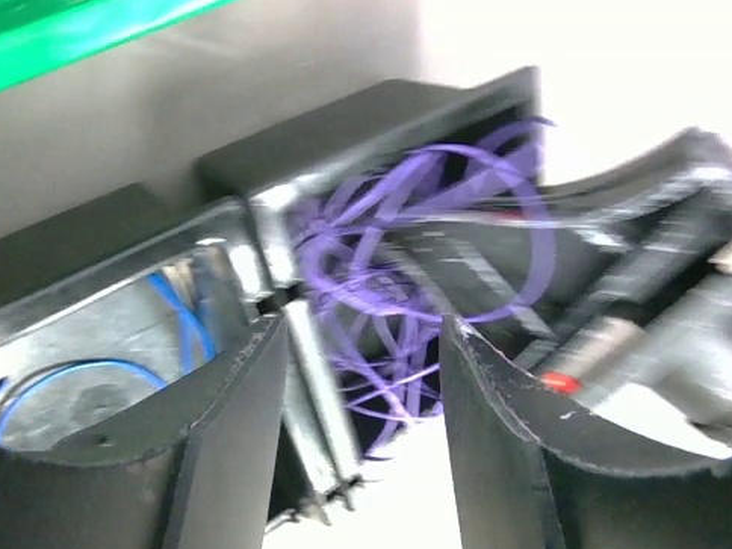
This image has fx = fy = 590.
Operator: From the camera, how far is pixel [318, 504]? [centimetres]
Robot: 22.8 cm.
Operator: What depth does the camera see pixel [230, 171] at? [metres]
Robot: 0.196 m.
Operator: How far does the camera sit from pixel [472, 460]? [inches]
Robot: 4.1 in.
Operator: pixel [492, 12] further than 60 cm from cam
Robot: No.
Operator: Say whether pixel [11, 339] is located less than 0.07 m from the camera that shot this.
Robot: No.
